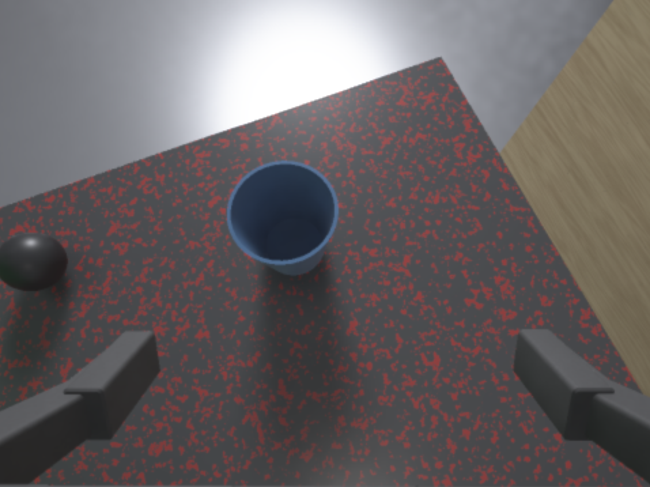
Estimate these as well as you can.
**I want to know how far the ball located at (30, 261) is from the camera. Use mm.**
357 mm.

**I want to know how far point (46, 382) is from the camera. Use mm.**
373 mm.

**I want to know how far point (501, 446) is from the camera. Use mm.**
345 mm.

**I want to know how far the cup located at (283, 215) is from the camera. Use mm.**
404 mm.

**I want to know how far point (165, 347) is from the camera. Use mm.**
379 mm.

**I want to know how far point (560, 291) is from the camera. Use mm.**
385 mm.

